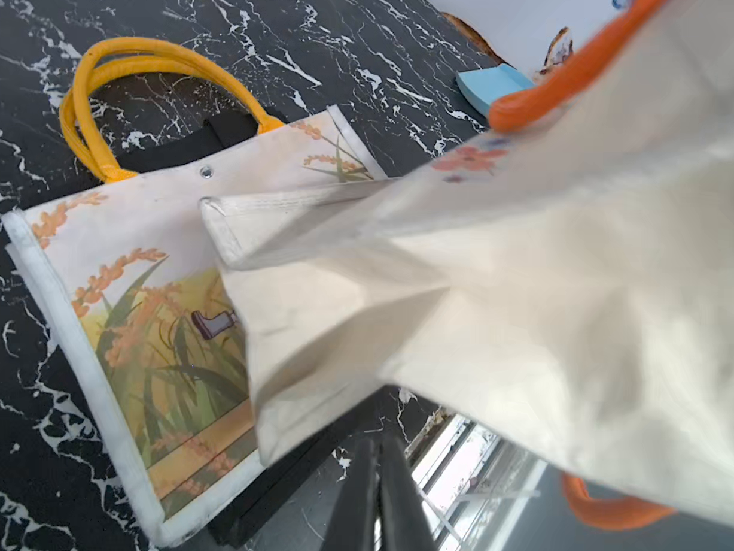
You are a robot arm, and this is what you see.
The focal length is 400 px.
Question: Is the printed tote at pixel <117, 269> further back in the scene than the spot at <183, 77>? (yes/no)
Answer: no

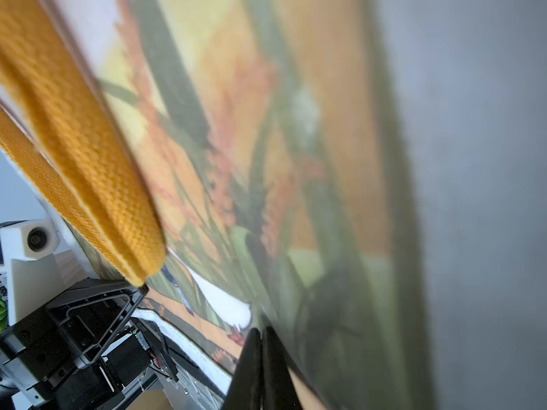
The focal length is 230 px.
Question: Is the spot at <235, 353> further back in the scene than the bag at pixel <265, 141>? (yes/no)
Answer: yes

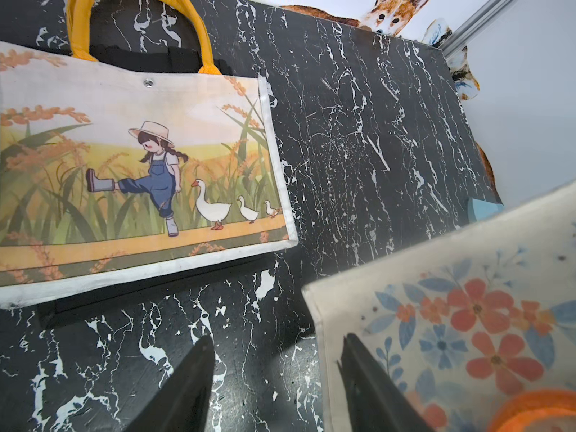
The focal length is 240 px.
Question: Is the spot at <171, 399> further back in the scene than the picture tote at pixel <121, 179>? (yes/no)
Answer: no

